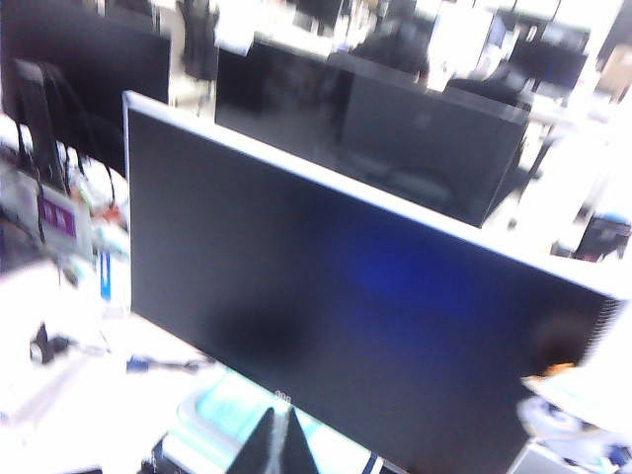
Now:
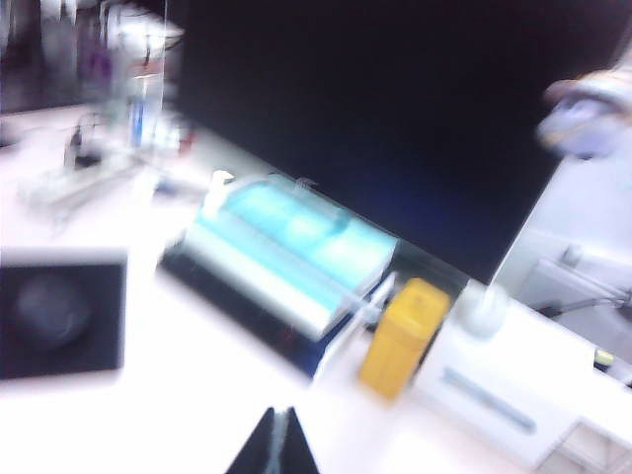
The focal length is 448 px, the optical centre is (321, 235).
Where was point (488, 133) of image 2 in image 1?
[468, 389]
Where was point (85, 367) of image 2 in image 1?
out of view
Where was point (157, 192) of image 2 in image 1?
[129, 365]
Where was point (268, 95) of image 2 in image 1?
[239, 313]
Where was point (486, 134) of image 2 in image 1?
[467, 389]
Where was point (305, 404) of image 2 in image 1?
out of view
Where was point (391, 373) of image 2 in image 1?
out of view
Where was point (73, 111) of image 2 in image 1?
[37, 265]
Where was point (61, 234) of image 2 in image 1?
[30, 449]
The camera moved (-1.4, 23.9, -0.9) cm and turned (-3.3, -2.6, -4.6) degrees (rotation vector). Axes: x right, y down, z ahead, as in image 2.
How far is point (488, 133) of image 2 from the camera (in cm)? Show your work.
Same point in image 1: (468, 389)
Lens distortion: small
Without the rotation = (468, 389) rotated by (3.3, 2.6, 4.6) degrees = (476, 375)
Disparity in y = 375 - 133 = 242 px
Pixels from centre = 375 - 235 = 140 px
Depth = (focal length * move down - pixels from centre * move ahead) / disparity = (448 * 23.9 - 140 * (-0.9)) / 242 = (10707.2 - (-126)) / 242 = 10833.2 / 242 = 44.8 cm
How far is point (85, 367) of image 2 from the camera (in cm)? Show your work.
Same point in image 1: out of view, so can't triangulate
Estimated depth: about 52.3 cm
